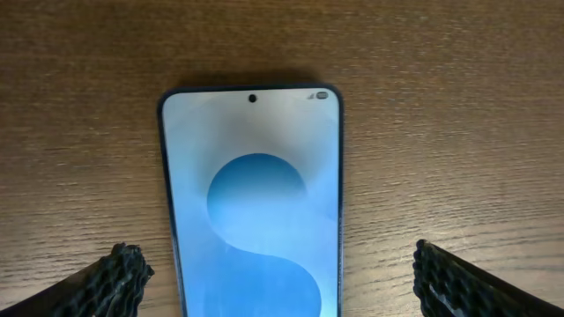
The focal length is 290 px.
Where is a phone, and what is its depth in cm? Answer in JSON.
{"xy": [251, 137], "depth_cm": 12.0}
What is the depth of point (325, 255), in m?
0.13
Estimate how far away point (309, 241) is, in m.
0.13
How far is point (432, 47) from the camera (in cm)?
13.2
